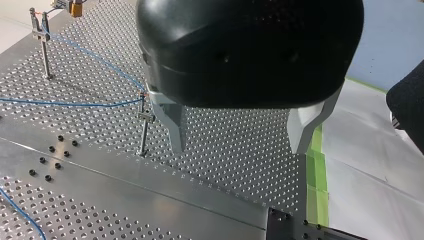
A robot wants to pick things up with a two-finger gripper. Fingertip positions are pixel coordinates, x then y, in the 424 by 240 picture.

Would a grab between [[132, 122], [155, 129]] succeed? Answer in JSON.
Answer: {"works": true}

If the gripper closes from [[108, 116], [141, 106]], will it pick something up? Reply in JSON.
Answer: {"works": false, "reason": "misses"}

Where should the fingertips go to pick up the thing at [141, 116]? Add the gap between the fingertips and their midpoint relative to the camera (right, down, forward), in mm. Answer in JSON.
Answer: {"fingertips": [[132, 125], [155, 125]], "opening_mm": 44, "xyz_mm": [-134, -2, 580]}

